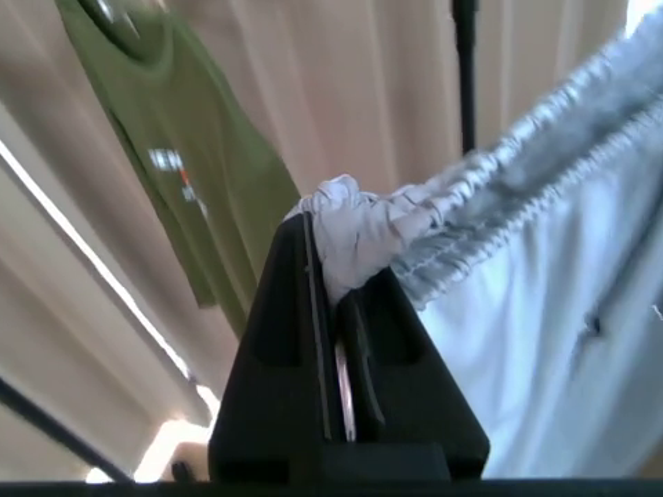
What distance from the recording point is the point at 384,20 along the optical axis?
794 millimetres

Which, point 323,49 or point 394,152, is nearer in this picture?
point 323,49

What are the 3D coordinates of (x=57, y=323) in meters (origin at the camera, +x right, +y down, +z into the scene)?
(-0.506, 0.139, 0.779)

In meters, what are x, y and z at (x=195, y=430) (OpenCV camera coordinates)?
(-0.346, 0.460, 1.106)

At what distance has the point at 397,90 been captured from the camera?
88.8 centimetres

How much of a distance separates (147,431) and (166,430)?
5.2 centimetres

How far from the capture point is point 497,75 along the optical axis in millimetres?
1010

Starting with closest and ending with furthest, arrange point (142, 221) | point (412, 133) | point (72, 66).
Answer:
1. point (72, 66)
2. point (142, 221)
3. point (412, 133)

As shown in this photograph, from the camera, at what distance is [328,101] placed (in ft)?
2.709

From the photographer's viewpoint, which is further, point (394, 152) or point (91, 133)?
point (394, 152)

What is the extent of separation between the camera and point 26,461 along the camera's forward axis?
0.882m

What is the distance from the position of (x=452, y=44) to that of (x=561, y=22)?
305mm

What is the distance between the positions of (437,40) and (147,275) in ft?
2.301

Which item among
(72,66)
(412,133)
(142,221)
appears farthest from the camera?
(412,133)

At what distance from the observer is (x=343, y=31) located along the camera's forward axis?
2.514 ft

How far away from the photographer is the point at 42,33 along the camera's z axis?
21.41 inches

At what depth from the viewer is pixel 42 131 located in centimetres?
58.8

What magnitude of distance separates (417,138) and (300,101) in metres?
0.304

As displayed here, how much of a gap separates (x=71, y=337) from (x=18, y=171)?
364 millimetres

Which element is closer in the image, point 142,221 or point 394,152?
point 142,221

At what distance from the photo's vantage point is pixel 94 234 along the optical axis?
70.2 centimetres

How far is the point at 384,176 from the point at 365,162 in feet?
0.225

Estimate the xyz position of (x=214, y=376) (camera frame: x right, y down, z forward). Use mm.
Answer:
(-279, 303, 1045)
